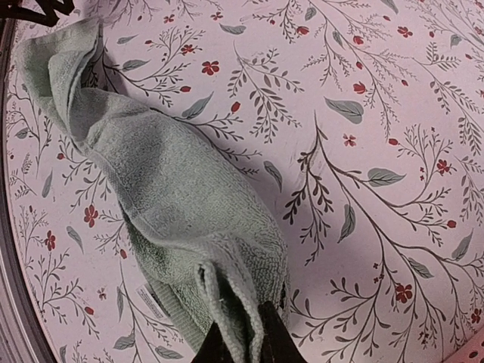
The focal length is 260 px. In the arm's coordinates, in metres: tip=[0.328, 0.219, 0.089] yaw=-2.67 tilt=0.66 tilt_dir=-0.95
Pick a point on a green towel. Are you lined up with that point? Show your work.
Green towel: at (187, 217)
Where the gripper would land if it went straight down: (254, 291)
Offset right in the picture ~ -0.041 m
Offset up in the picture ~ 0.042 m
Picture right, in the arm's axes = (cos(yaw), sin(yaw)) = (cos(-2.67), sin(-2.67)) = (-0.891, -0.454)
Picture up, in the arm's axes = (-sin(yaw), cos(yaw)) = (0.454, -0.891)
Move = offset right * picture right + offset up * picture up = -0.041 * (-0.891, -0.454) + 0.042 * (0.454, -0.891) = (0.056, -0.019) m
Goal = tip + move = (0.328, 0.219) + (0.056, -0.019) = (0.384, 0.200) m
Length of the move = sqrt(0.056**2 + (-0.019)**2) = 0.059 m
Lined up (within 0.02 m)? 0.059 >= 0.02, so no
